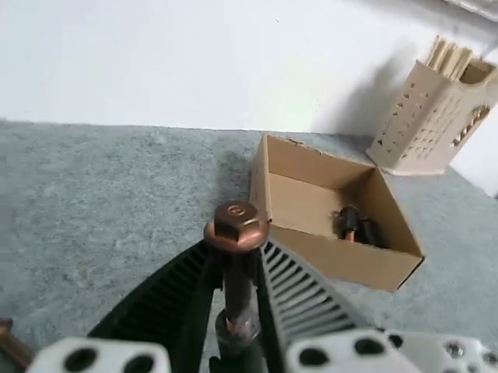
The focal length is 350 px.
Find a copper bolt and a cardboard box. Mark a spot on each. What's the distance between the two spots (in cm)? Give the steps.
Copper bolt: pixel (12, 347), depth ~ 20.1 cm
Cardboard box: pixel (301, 184), depth ~ 44.0 cm
Offset across the image ~ 22.3 cm
Depth offset = 44.0 - 20.1 = 23.9 cm
Total distance = sqrt(offset across the image**2 + depth offset**2) = sqrt(22.3**2 + 23.9**2) = 32.7 cm
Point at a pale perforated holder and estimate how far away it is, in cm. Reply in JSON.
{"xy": [436, 112], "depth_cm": 48.2}
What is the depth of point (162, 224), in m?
0.322
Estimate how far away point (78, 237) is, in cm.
28.4
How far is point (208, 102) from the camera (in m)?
0.460
